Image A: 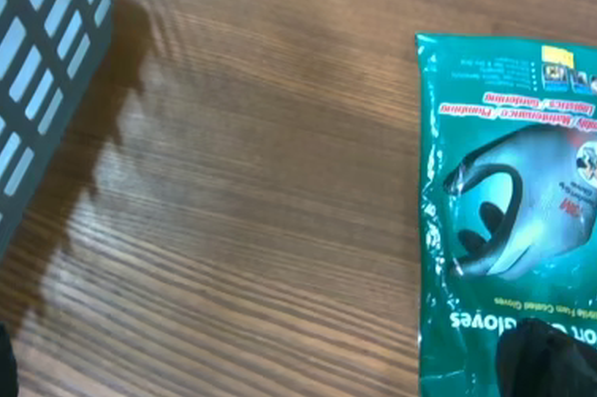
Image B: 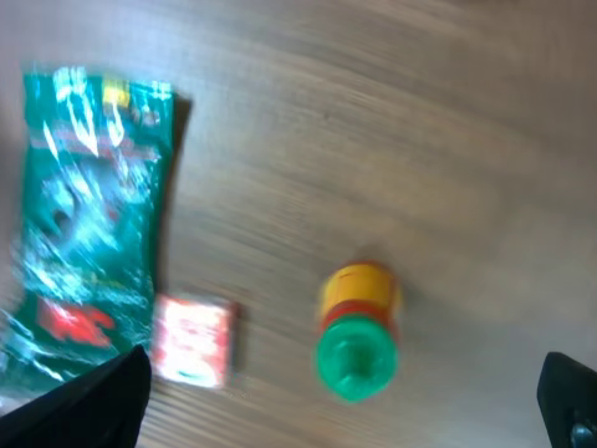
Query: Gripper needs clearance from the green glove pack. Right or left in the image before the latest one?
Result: Left.
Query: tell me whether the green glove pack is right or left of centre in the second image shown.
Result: Left.
